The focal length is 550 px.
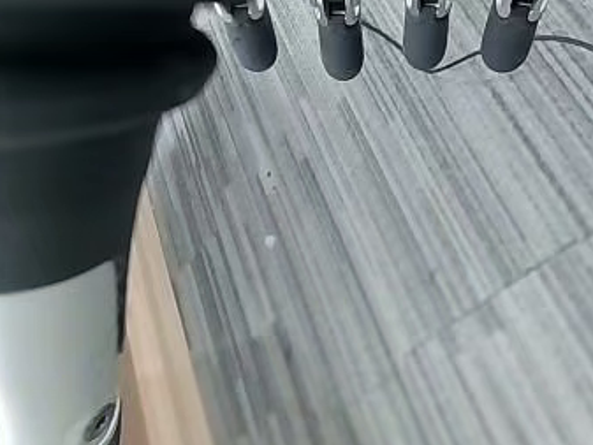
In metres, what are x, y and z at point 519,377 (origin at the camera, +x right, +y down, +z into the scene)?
(0.263, 0.182, 0.660)

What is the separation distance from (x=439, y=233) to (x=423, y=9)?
0.62 m

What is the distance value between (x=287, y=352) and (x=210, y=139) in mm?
499

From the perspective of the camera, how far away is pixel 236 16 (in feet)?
0.46

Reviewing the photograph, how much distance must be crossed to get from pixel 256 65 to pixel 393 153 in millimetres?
676

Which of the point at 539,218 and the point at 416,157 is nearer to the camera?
the point at 539,218

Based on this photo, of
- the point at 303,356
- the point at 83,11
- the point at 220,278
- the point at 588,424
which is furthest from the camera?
the point at 220,278

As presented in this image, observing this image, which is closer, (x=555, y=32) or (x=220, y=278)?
(x=555, y=32)

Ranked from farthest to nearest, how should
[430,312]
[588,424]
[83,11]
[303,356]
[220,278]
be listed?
[220,278]
[303,356]
[430,312]
[588,424]
[83,11]

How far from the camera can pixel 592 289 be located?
0.61 m

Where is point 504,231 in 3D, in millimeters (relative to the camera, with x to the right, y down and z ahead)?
(258, 11, 688)

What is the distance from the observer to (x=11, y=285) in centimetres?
5.3

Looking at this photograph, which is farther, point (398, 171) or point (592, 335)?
point (398, 171)

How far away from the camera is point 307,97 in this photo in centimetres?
98.2

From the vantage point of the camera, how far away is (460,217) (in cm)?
73.6

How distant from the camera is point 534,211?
2.173ft

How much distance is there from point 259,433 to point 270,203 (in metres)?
0.41

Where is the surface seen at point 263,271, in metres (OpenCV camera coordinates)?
(-0.063, 0.090, 1.029)

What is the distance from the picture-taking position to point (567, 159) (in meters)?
0.64

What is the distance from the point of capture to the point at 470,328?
0.71 metres

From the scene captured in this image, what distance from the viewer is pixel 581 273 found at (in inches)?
24.33

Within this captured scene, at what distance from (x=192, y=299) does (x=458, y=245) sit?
0.65 metres

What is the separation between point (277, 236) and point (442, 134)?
0.37m
